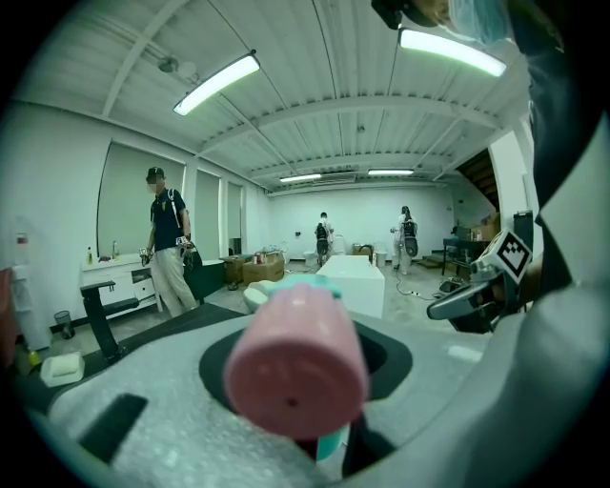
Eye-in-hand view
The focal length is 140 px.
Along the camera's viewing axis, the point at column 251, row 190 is 433 cm out.
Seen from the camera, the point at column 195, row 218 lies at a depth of 264 cm.
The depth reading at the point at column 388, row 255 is 443 cm.
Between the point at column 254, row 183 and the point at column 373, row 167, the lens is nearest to the point at column 373, row 167.
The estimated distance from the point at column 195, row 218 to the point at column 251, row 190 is 215 cm.
